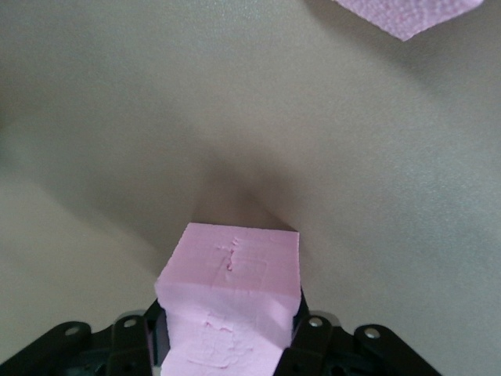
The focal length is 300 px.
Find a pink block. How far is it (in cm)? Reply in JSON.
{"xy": [228, 285], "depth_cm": 12.5}
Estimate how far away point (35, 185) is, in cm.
18.7
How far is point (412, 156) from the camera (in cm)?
15.0
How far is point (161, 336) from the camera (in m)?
0.126
